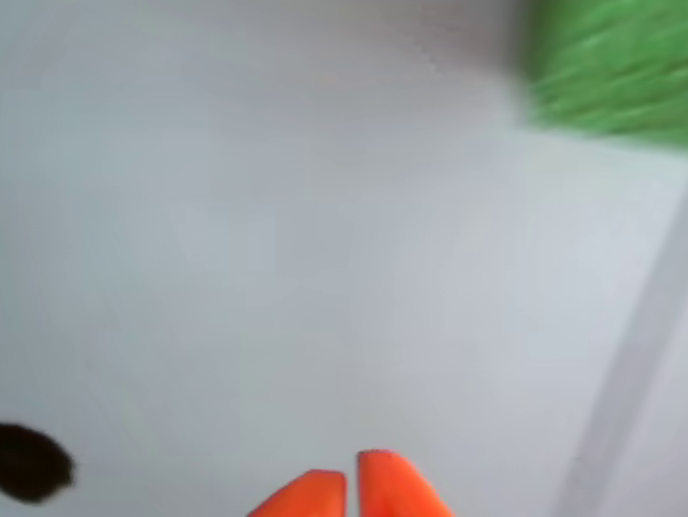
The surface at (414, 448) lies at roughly 17.0 cm from the camera.
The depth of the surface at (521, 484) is 17.2 cm.
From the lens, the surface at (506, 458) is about 16.9 cm away.
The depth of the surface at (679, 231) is 14.4 cm.
